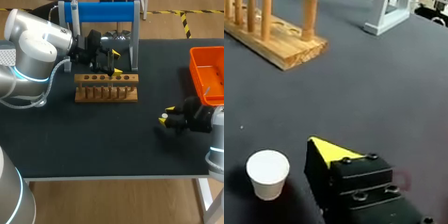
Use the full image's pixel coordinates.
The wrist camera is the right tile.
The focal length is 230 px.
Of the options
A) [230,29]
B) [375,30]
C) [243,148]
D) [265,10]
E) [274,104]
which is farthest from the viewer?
[375,30]

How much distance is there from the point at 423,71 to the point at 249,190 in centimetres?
23.3

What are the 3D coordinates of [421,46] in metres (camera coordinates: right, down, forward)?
(0.138, -0.090, 0.323)

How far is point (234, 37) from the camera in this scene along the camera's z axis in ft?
0.82

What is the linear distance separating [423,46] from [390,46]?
0.07m

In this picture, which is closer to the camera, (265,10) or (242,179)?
(242,179)

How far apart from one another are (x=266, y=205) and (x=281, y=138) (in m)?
0.05

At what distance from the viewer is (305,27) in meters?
0.23

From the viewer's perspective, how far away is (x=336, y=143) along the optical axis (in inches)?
6.22

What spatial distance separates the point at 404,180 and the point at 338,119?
0.231 feet

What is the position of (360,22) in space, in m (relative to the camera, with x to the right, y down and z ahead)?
(0.048, -0.145, 0.361)

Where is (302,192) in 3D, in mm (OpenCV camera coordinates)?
(-16, 47, 125)

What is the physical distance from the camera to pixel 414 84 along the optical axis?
234 millimetres

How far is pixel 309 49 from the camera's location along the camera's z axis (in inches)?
9.18

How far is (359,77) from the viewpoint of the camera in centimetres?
22.8

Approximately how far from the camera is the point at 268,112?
0.552 feet

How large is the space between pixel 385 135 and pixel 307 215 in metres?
0.09

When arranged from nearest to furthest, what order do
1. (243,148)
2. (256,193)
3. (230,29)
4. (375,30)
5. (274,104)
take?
(256,193) < (243,148) < (274,104) < (230,29) < (375,30)

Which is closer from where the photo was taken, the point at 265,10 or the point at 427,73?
the point at 265,10

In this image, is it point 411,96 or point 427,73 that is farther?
point 427,73

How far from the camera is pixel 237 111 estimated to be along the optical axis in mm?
161

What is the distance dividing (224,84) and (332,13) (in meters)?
0.27

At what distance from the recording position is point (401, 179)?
14.3 cm
